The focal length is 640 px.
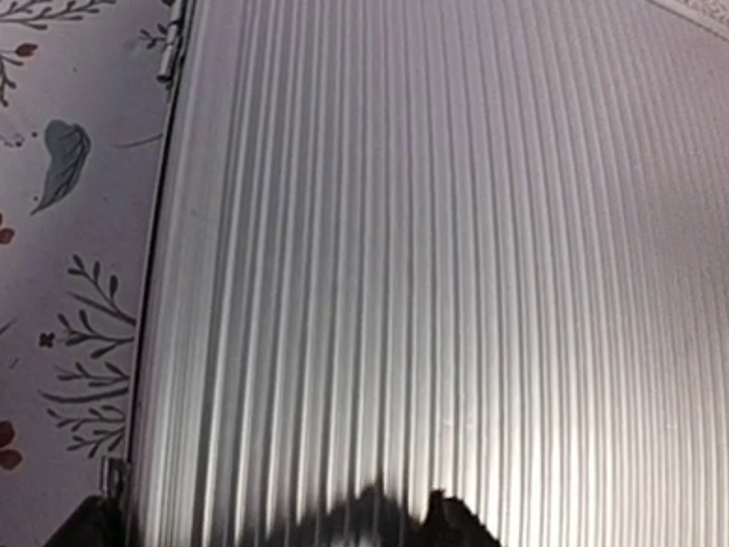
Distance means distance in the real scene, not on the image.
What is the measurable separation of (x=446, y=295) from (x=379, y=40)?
0.058 m

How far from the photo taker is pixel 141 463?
0.287ft

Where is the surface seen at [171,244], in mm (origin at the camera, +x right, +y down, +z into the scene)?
(-31, -4, 99)

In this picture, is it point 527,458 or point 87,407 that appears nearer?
point 527,458

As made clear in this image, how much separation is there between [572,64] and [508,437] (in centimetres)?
9.8

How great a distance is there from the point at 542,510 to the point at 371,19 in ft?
0.354

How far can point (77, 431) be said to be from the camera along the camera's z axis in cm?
14.0

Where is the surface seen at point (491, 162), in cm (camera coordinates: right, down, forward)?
(2.7, -2.3, 13.3)

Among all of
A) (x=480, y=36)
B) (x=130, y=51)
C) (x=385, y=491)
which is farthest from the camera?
(x=130, y=51)

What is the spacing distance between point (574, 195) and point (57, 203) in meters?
0.128

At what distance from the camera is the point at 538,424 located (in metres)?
0.118

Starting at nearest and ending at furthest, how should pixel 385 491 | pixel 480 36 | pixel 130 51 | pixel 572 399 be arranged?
pixel 385 491, pixel 572 399, pixel 480 36, pixel 130 51

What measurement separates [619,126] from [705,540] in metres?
0.104

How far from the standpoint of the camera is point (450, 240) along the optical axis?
122 millimetres

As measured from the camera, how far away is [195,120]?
0.109 metres

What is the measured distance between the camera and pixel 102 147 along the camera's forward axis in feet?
0.526

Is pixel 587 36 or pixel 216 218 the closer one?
pixel 216 218

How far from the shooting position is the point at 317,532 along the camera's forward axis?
0.095 metres

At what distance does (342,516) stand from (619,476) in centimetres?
6.2

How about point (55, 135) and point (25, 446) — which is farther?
point (55, 135)

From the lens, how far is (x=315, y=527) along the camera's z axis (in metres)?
0.096

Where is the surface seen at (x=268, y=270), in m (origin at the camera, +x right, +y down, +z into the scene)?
(-0.016, 0.000, 0.105)

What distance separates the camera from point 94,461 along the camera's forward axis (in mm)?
139
